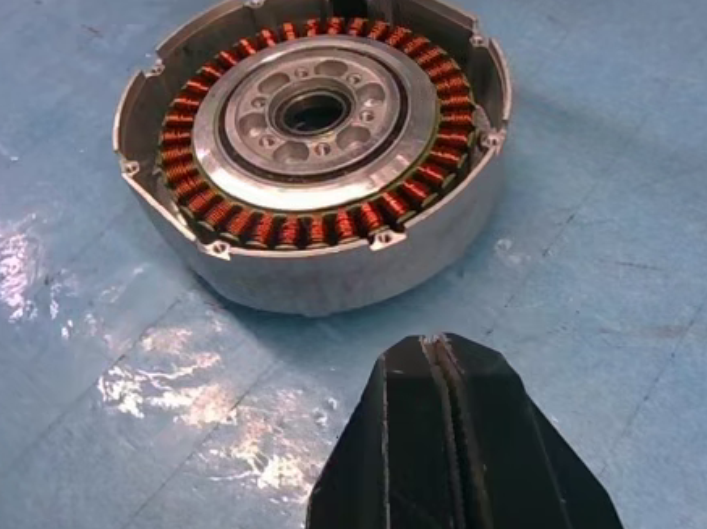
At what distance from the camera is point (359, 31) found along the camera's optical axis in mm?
182

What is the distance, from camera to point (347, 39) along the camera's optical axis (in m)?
0.18

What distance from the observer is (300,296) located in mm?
147

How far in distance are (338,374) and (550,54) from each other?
12.6cm

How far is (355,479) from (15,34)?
0.806ft

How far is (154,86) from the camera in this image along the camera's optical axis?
0.17 m

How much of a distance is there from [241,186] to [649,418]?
10.9cm

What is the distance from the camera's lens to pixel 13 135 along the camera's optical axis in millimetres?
216

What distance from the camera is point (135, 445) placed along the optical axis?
0.502 ft

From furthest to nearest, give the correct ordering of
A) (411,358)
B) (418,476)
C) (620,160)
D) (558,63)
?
(558,63) → (620,160) → (411,358) → (418,476)

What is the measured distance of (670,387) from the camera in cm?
14.6

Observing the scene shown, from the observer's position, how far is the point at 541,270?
16.6 cm

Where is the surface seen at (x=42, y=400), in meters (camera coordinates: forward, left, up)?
(0.162, 0.079, -0.035)

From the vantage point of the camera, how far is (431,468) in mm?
67

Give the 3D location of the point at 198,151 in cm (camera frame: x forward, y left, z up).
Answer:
(16.3, 3.9, 2.9)

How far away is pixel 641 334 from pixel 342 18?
0.391 ft

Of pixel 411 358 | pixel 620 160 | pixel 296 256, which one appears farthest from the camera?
pixel 620 160

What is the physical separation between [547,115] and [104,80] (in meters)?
0.15

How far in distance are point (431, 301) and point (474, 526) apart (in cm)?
10.5

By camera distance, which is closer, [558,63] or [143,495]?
[143,495]

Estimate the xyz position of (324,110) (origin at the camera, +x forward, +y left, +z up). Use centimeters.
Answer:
(17.0, 0.8, 4.0)

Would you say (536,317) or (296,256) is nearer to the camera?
(296,256)

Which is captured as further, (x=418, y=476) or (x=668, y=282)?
(x=668, y=282)
